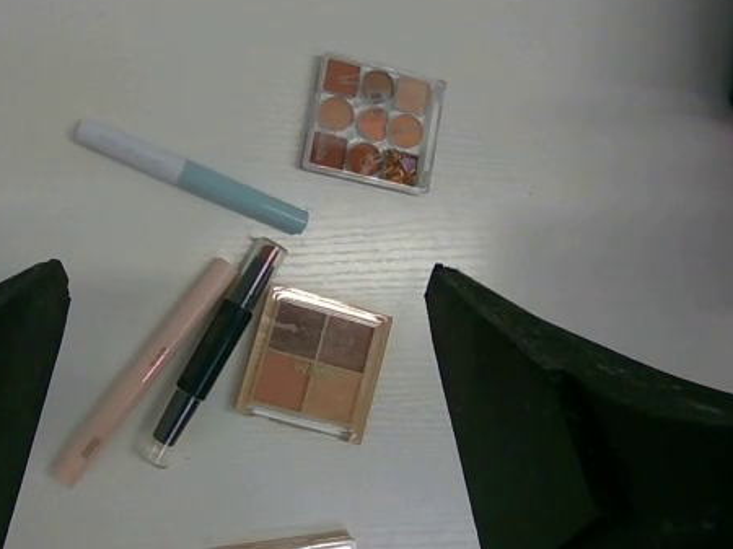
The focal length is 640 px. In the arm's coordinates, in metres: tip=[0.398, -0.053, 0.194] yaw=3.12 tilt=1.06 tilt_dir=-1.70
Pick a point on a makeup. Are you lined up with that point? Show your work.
Makeup: at (313, 364)
Where the gripper would land if lowered straight down: (194, 297)
Gap right in the image ~ 0.061 m
Gap up in the image ~ -0.035 m
Image right, in the arm's axes = (cos(yaw), sin(yaw)) = (cos(3.12), sin(3.12)) = (-1.000, 0.022)
Image up, in the arm's axes = (-sin(yaw), cos(yaw)) = (-0.022, -1.000)
Move = gap right * image right + gap up * image up = 0.061 * (-1.000, 0.022) + (-0.035) * (-0.022, -1.000) = (-0.060, 0.036) m
Target = tip + move = (0.398, -0.053) + (-0.060, 0.036) = (0.338, -0.017) m
Length of the move = sqrt((-0.060)**2 + 0.036**2) = 0.070 m
Lined up (within 0.02 m)? 0.070 >= 0.02, so no
